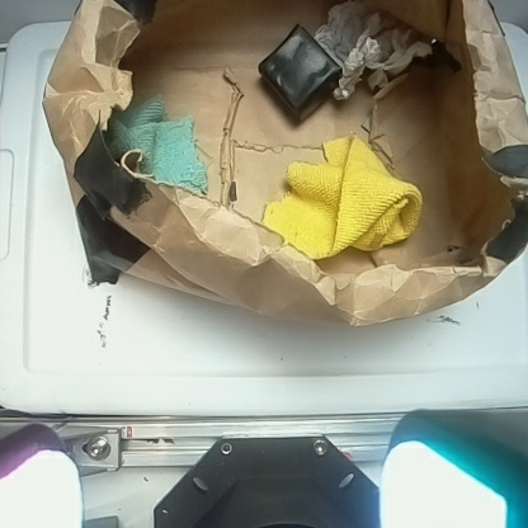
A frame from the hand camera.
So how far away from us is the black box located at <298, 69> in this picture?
I'd estimate 27.8 centimeters.
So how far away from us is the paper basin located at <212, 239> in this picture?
I'd estimate 18.1 centimeters.
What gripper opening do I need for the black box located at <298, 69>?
Roughly 4.6 centimeters.
